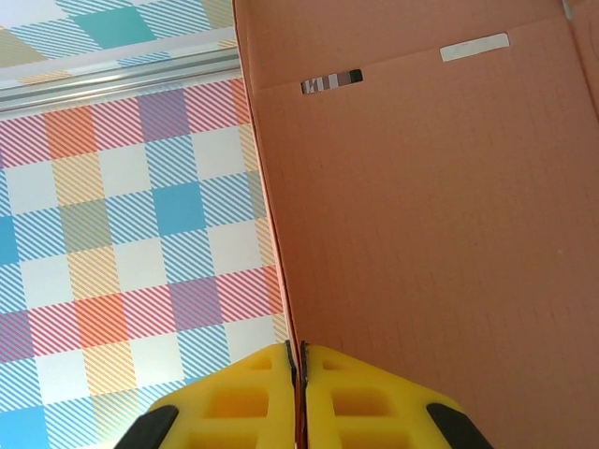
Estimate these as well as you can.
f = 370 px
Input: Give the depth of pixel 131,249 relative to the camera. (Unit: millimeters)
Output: about 660 mm
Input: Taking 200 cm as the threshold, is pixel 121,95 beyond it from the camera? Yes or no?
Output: no
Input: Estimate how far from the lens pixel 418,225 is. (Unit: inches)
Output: about 4.9 in
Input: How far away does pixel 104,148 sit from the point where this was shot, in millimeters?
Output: about 665 mm
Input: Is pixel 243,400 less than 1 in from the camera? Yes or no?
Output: no
